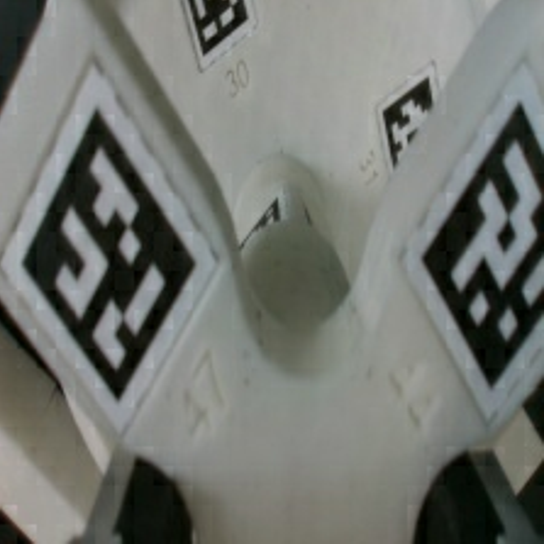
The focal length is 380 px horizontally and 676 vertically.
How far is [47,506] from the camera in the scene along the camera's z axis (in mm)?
165

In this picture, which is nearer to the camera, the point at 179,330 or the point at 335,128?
the point at 179,330

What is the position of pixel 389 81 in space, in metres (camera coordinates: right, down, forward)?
(0.049, -0.045, 0.161)

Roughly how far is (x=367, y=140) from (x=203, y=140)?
6.4 cm

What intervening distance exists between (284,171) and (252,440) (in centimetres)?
9.9

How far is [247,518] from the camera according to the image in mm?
65

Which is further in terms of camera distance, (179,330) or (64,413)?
(64,413)

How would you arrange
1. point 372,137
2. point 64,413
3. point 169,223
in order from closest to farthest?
point 169,223
point 372,137
point 64,413

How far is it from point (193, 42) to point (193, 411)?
0.115 meters

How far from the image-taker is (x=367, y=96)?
0.531 ft

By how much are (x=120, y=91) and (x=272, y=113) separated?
11.8 cm

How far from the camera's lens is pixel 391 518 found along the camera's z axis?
0.217 feet

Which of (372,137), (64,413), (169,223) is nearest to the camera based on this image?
(169,223)

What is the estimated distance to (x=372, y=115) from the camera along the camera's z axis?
0.158 meters

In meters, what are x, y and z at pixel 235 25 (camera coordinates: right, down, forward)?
(-0.015, -0.055, 0.154)

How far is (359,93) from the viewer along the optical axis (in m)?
0.162

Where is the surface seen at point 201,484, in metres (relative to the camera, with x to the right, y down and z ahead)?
(-0.011, 0.019, 0.063)

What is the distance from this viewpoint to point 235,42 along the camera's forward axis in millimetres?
155

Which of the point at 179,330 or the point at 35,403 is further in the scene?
the point at 35,403

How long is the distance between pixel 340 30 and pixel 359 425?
0.385ft

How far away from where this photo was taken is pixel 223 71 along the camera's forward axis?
0.158 metres

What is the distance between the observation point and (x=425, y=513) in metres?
0.066
